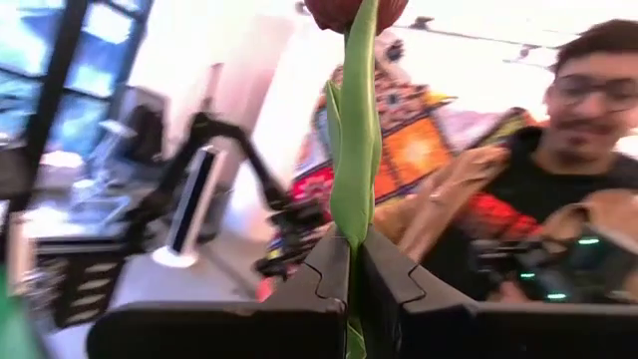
pixel <198, 121> vs pixel <157, 69> farther: Pixel <157, 69>
camera range to pixel <255, 111>: 3.9 m
pixel <198, 121> to pixel <312, 84> straight line: 2.9 m
pixel <542, 23> depth from viewpoint: 2.4 m
pixel <425, 37> distance from lens: 2.5 m
pixel <312, 84> camera distance: 3.5 m
range to pixel <306, 182>: 2.0 m
3D dist pixel <542, 23> to pixel <425, 37>: 0.8 m
